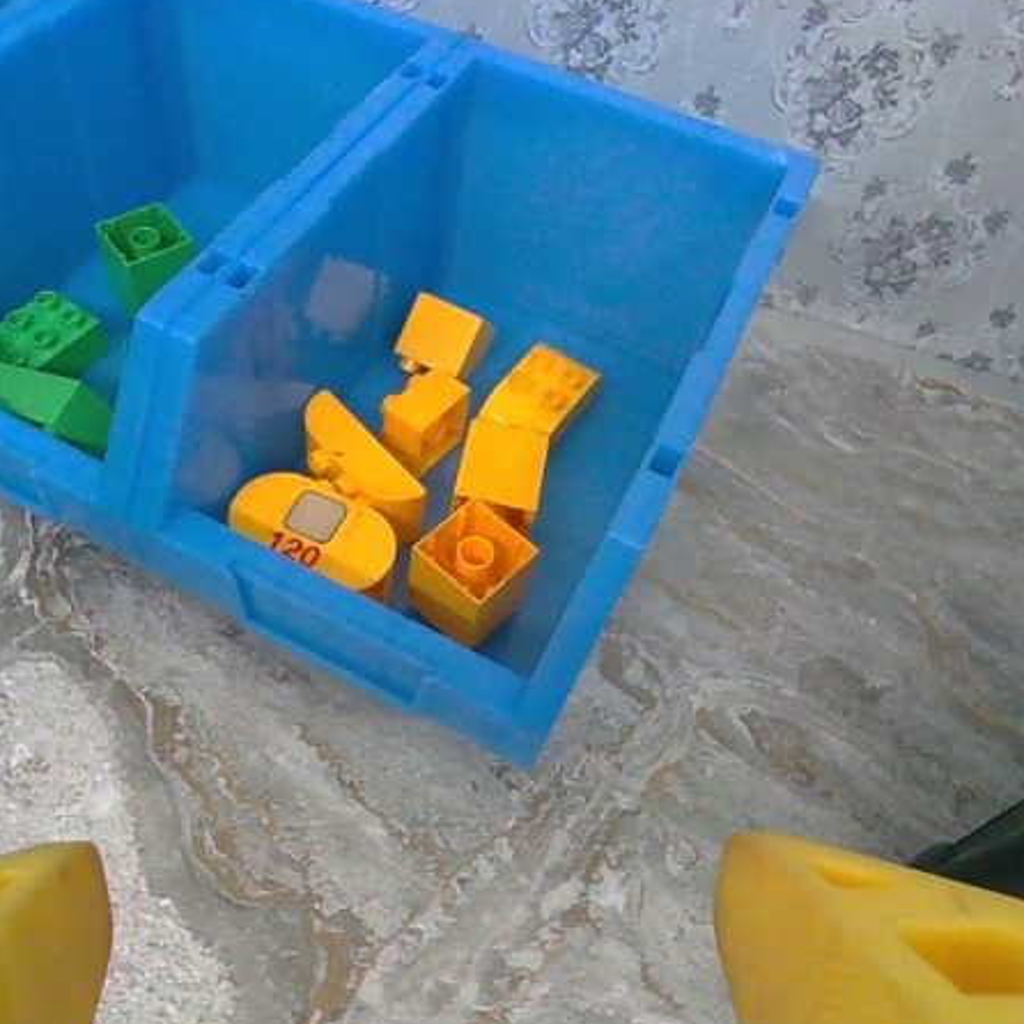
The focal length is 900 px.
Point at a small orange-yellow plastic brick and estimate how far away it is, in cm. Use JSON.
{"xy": [444, 336], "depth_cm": 39.2}
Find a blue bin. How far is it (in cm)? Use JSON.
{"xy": [352, 157], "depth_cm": 31.7}
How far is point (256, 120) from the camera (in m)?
0.431
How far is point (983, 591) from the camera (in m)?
0.371
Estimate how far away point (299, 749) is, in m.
0.314
